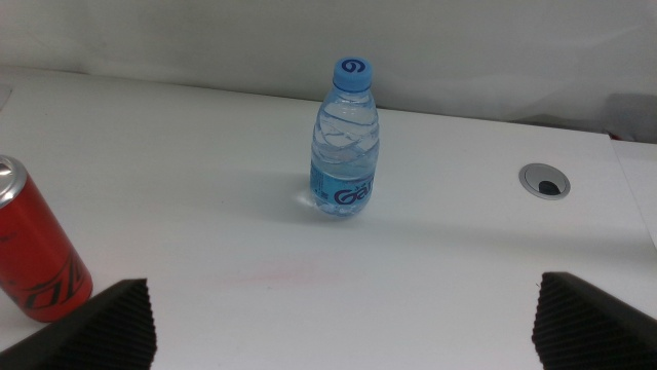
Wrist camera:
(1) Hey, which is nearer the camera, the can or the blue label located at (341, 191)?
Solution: can
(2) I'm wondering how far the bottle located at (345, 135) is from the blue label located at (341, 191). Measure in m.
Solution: 0.062
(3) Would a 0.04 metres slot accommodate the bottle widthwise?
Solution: nope
